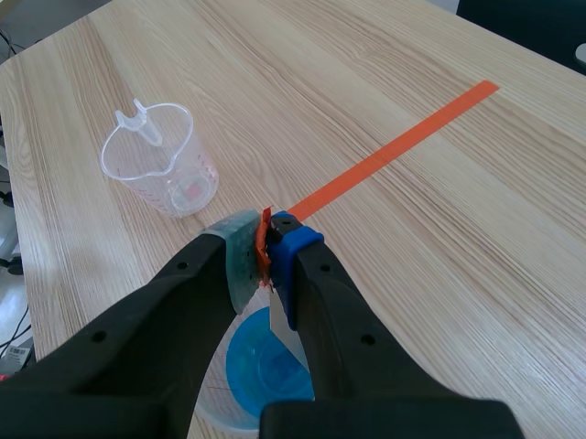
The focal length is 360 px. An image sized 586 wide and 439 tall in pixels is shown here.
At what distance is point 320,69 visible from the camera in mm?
470

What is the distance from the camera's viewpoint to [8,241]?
53.78 inches

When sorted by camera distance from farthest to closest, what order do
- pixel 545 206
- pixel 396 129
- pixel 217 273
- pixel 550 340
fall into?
pixel 396 129 > pixel 545 206 > pixel 550 340 > pixel 217 273

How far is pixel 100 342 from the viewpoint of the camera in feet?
0.204

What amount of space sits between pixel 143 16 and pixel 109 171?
48.5 centimetres

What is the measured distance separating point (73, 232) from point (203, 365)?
0.408 meters

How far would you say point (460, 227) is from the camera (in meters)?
0.317

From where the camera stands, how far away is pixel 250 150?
1.395 ft

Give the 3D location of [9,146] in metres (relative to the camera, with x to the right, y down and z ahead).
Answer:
(-0.439, -0.108, 0.536)

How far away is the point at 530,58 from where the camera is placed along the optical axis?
39.4 centimetres

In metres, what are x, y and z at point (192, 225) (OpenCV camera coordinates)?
(-0.115, 0.009, 0.389)

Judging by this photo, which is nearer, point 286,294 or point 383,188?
point 286,294

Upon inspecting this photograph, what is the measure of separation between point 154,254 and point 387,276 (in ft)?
0.791

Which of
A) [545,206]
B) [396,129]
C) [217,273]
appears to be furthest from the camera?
[396,129]

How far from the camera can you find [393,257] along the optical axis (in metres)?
0.317

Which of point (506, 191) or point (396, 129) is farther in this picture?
point (396, 129)

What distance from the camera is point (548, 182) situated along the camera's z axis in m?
0.317

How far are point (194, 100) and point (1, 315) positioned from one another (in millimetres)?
1282

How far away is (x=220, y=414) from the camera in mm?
283

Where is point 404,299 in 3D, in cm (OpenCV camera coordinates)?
(8.7, 6.8, 29.6)

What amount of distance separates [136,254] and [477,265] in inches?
13.20

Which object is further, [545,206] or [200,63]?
[200,63]

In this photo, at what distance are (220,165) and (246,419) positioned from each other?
10.55 inches
